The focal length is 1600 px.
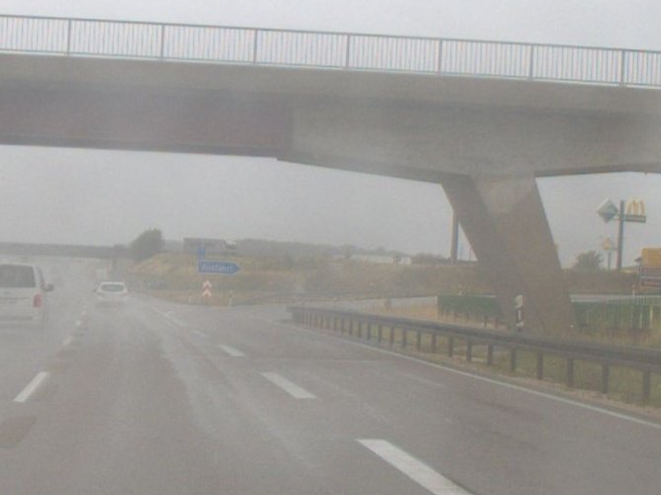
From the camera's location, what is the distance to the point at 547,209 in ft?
147

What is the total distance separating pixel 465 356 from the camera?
36893 mm

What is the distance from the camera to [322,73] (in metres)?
42.9

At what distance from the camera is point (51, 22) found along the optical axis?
42065 mm

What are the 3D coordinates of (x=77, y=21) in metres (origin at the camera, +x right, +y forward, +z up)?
(-6.69, 42.04, 5.72)

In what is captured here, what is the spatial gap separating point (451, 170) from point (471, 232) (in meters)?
4.12

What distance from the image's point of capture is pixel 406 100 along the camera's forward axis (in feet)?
141

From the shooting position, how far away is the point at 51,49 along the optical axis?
41845 mm

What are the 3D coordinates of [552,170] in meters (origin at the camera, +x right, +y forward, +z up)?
(6.18, 45.69, 2.05)

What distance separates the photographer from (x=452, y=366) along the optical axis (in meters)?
31.3

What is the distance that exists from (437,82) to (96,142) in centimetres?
1016

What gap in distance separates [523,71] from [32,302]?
47.2ft

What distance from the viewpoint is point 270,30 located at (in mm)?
42772

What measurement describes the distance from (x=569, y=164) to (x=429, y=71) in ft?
15.8

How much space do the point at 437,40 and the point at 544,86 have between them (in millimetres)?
3115

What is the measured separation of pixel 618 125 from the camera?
45231 mm

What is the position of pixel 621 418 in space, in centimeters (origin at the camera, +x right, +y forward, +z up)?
(347, 1958, -196)
